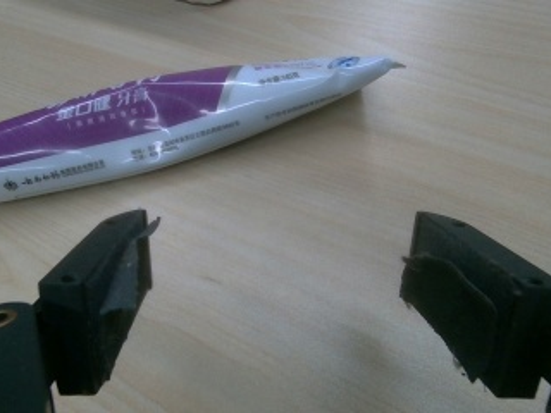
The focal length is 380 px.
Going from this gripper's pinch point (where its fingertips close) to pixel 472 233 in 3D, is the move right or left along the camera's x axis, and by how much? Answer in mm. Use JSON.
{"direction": "right", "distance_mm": 43}

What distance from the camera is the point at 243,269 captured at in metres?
0.139

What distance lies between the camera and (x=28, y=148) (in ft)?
0.446

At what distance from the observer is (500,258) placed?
7.4cm

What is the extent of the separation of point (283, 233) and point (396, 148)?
6.5 centimetres

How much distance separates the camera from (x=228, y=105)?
0.483ft

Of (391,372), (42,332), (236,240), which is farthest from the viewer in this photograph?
(236,240)

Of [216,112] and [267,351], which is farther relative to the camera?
[216,112]

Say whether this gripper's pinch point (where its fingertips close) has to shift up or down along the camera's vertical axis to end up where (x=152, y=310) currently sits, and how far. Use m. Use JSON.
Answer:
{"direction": "down", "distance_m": 0.031}

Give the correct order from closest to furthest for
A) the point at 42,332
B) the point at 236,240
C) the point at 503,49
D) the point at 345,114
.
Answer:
the point at 42,332 < the point at 236,240 < the point at 345,114 < the point at 503,49

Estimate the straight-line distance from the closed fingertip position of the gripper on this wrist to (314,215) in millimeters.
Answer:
42

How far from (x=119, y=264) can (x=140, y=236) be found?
0.012m

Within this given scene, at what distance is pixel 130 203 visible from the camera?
15.4 centimetres

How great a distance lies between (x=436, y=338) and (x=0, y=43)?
277 mm

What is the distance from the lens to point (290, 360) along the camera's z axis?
0.403 ft

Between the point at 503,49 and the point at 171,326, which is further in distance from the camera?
the point at 503,49

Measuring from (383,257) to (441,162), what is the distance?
5.3 centimetres

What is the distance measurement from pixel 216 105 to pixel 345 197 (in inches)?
2.51

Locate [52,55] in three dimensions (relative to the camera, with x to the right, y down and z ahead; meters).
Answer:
(-0.130, -0.088, 0.207)

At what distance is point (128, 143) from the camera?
145 millimetres

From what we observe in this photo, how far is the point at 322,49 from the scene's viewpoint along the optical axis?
205 mm

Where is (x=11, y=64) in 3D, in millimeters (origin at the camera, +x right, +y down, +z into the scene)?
(-154, -83, 204)

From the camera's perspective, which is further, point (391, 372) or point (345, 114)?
point (345, 114)

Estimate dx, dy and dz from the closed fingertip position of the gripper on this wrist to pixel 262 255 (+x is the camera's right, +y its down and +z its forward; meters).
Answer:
(-0.004, 0.012, 0.030)

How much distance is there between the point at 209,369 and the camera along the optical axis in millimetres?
121

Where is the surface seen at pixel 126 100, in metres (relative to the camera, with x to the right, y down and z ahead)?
(-0.060, -0.042, 0.145)

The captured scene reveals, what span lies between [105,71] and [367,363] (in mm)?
191
